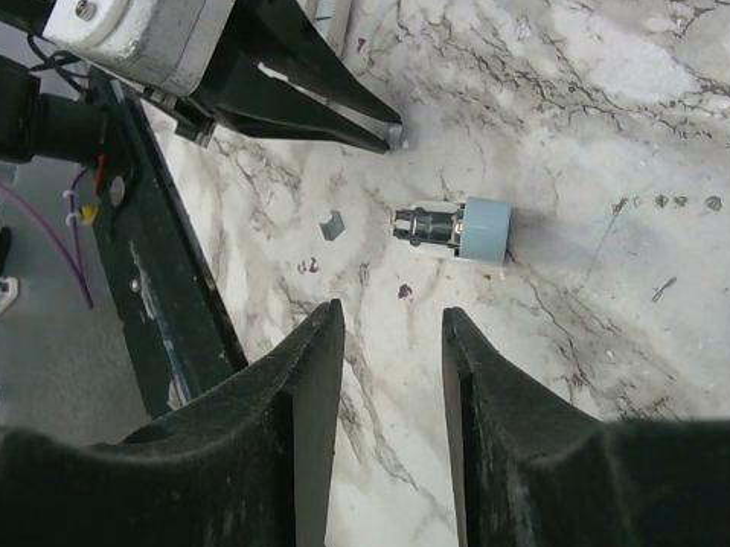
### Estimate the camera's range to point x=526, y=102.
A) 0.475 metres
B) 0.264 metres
B

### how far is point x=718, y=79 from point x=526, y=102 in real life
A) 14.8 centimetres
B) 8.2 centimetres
B

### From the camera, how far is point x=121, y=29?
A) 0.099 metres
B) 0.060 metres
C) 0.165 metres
C

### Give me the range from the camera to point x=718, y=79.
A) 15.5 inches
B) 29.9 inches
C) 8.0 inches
C

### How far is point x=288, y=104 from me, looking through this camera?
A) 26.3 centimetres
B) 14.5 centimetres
A

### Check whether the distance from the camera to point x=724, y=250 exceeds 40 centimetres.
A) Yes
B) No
B

